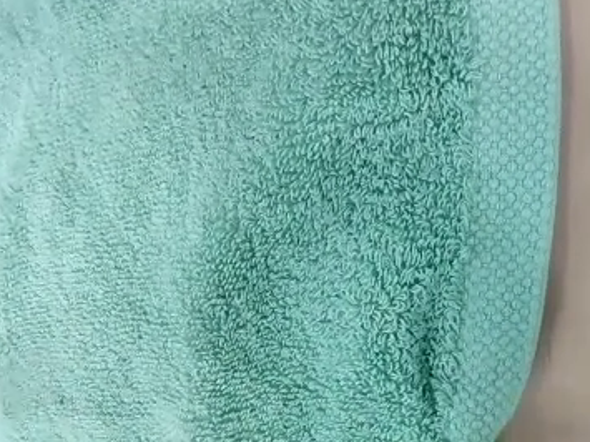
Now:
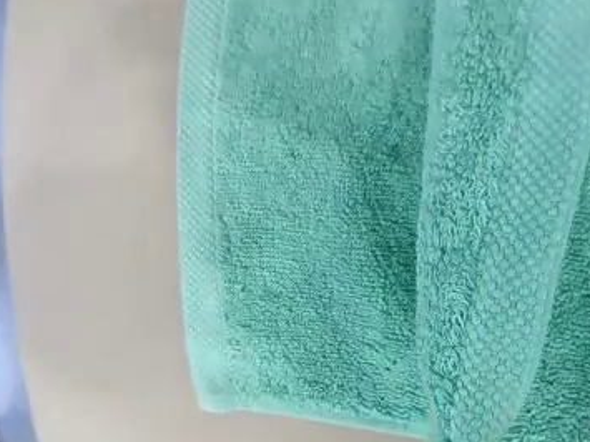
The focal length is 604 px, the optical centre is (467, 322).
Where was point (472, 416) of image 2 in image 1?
moved
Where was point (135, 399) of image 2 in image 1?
out of view
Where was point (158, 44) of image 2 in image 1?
out of view
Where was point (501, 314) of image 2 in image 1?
moved
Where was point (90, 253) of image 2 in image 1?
out of view
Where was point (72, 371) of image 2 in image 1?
out of view
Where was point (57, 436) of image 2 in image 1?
out of view
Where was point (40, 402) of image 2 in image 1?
out of view
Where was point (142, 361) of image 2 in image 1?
out of view
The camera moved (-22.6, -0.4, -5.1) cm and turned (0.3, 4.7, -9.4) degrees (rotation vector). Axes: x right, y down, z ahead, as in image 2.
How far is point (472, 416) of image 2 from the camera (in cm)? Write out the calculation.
In image 1: it moved, so can't triangulate
Depth ~ 14.1 cm
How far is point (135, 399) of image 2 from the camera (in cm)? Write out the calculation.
In image 1: out of view, so can't triangulate
Depth ~ 22.7 cm
